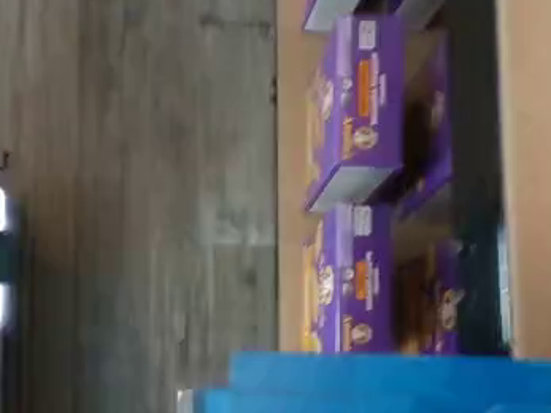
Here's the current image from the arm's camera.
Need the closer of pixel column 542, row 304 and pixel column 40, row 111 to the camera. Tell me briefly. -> Pixel column 542, row 304 is nearer the lens.
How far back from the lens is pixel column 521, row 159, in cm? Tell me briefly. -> Roughly 36.6 cm from the viewpoint.
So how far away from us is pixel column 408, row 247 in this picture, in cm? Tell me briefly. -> The depth is 100.8 cm.
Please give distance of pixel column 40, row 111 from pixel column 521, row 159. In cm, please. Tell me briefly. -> It comes to 81.2 cm.
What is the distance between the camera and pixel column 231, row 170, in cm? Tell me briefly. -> Its depth is about 110.2 cm.
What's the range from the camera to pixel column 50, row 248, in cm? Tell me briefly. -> Depth: 105.4 cm.
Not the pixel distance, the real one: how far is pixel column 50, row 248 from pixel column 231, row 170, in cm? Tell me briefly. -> Around 22.4 cm.
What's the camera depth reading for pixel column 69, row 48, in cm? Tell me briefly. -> 111.0 cm from the camera.
